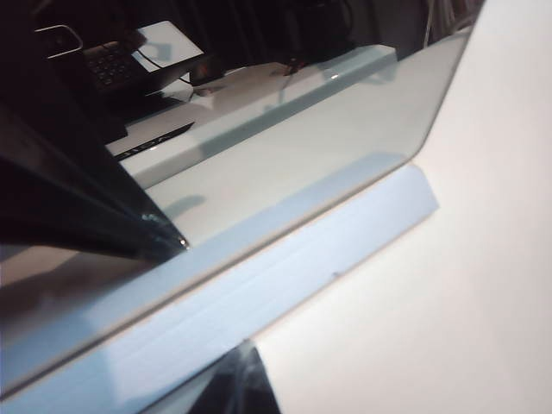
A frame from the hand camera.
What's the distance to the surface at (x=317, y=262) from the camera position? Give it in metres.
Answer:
Its depth is about 0.123 metres.
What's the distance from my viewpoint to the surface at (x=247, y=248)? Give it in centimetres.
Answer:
12.0 centimetres from the camera.
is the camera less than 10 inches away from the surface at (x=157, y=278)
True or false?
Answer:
true
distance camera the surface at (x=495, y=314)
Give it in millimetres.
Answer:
Around 141 millimetres.
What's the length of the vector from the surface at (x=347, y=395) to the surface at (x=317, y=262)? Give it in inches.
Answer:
Close to 1.6 inches.
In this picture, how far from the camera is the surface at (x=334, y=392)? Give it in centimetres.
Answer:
Maybe 11.8 centimetres.
